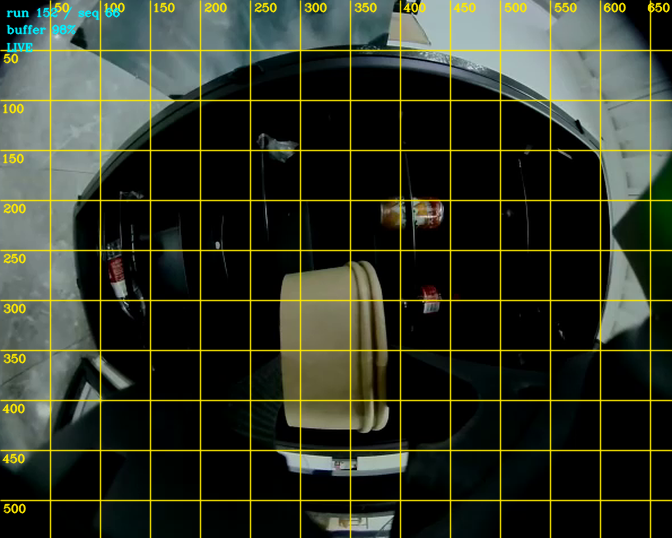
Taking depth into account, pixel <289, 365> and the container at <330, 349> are 2.3 centimetres apart.
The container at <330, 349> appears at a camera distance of 7.8 centimetres.
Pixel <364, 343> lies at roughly 7.5 centimetres from the camera.
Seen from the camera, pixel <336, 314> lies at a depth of 8.2 centimetres.
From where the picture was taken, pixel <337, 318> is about 8.1 centimetres away.
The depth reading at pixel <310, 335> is 8.1 centimetres.
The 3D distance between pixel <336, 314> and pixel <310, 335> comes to 1.7 centimetres.
